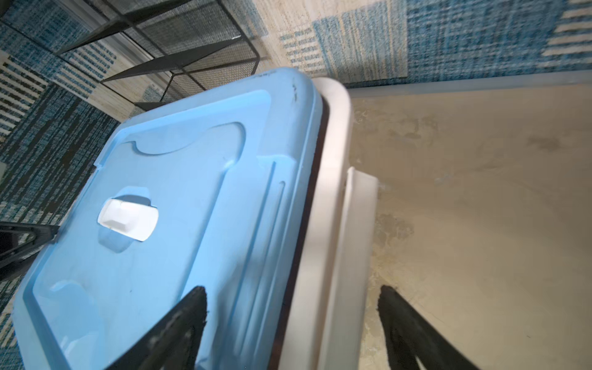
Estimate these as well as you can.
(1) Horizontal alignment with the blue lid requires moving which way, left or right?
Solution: left
